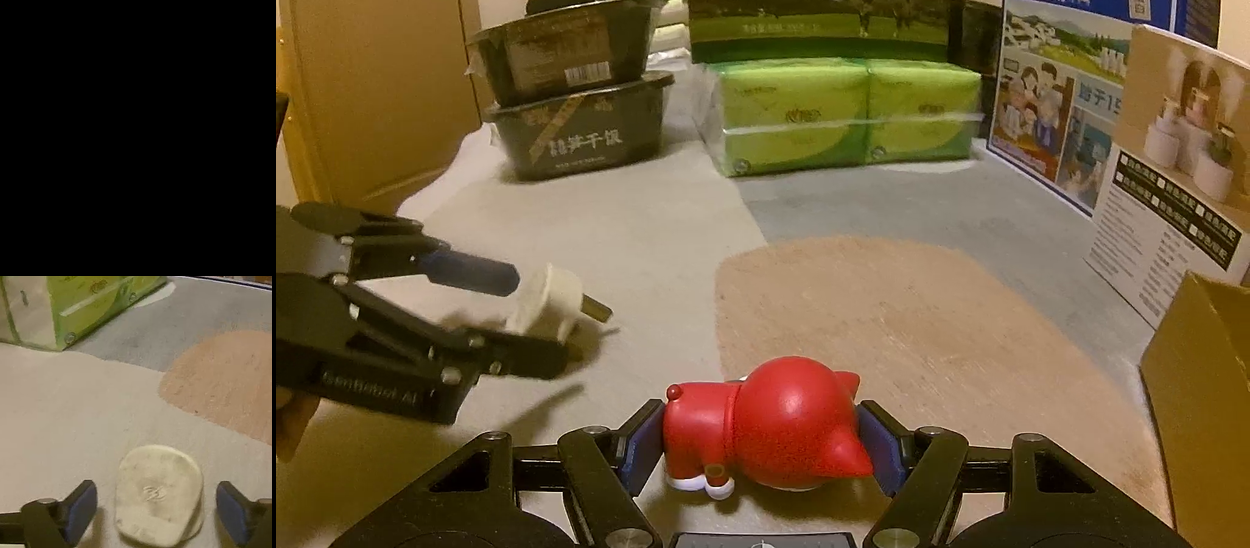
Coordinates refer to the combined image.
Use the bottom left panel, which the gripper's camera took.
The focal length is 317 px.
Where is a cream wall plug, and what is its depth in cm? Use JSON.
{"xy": [158, 502], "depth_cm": 14.6}
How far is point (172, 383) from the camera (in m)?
0.269
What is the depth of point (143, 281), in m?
0.416
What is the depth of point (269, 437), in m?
0.213
